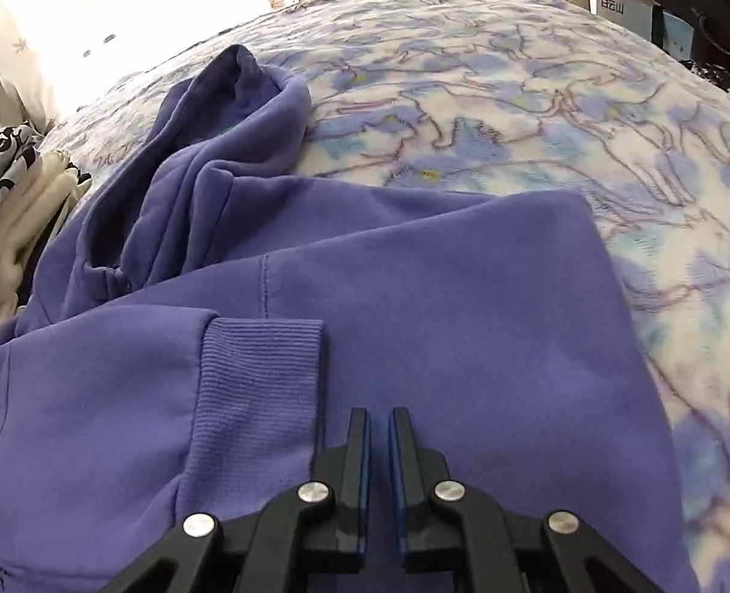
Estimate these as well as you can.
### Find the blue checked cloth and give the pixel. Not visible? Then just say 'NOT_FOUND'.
NOT_FOUND

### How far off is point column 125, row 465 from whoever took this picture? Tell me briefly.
I'd estimate 11.4 cm.

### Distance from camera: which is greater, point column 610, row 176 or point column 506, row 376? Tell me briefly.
Point column 610, row 176, I'd say.

